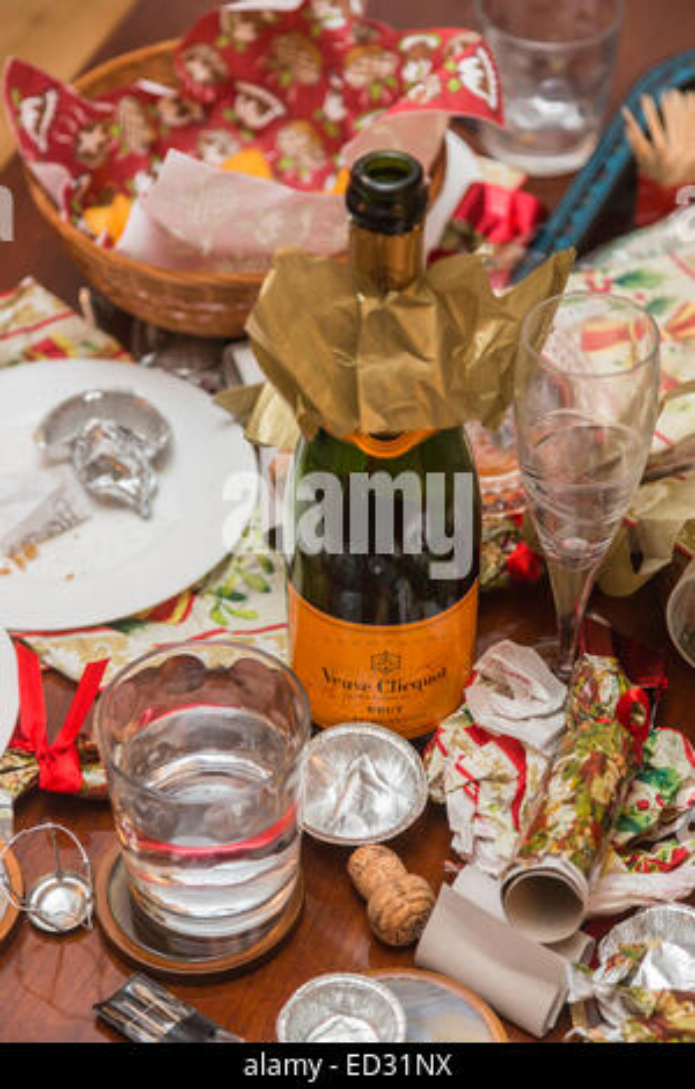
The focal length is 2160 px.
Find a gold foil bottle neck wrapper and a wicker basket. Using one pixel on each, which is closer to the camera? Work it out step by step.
Gold foil bottle neck wrapper: at (385, 348), depth ≈ 92.1 cm
Wicker basket: at (137, 276), depth ≈ 117.7 cm
Depths: 92.1 < 117.7
Closer to the camera: gold foil bottle neck wrapper
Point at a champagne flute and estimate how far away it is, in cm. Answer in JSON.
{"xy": [584, 436], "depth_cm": 97.4}
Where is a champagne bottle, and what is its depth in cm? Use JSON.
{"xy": [385, 522], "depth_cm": 99.3}
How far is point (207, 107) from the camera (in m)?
1.329
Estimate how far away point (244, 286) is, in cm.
116.5
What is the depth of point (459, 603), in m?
0.996
